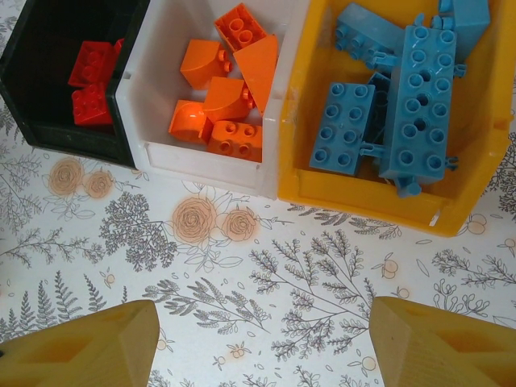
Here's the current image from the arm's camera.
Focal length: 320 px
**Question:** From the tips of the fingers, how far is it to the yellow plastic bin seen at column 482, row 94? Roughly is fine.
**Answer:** ~179mm

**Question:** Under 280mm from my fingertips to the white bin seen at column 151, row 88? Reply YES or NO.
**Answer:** YES

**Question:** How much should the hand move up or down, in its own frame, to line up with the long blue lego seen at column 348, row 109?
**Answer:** up 33mm

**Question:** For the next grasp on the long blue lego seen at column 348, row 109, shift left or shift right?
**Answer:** right

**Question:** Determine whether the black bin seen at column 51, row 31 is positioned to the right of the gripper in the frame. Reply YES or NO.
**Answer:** NO

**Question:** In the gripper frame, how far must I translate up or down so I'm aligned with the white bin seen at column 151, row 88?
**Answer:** up 43mm

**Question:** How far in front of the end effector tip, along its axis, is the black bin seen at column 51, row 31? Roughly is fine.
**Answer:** ~246mm

